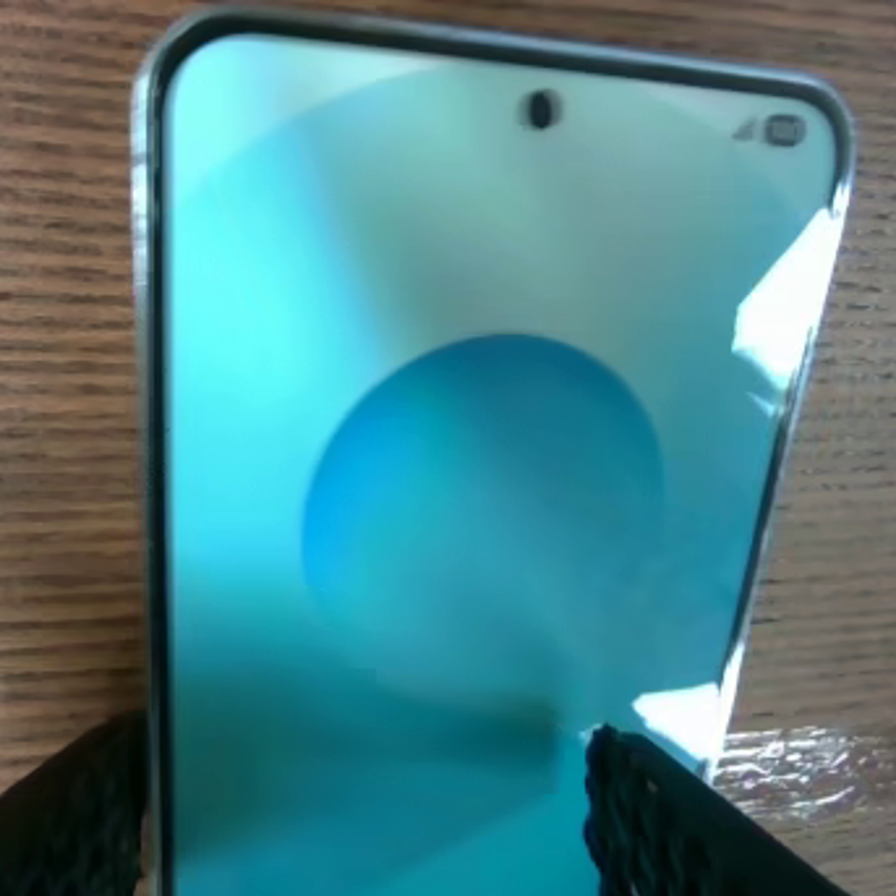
Query: How far is the phone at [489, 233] laterally from where the fingertips are in cm?
Result: Right: 1.2 centimeters.
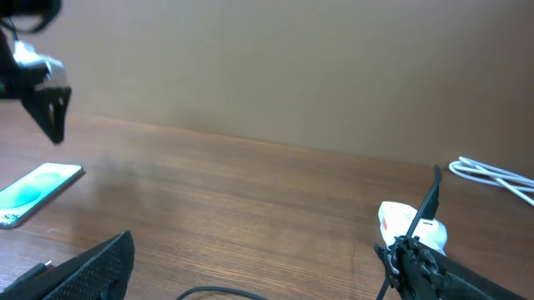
Query: How far is the phone laterally from where the fingertips are in cm?
Result: Left: 34.4 centimeters.
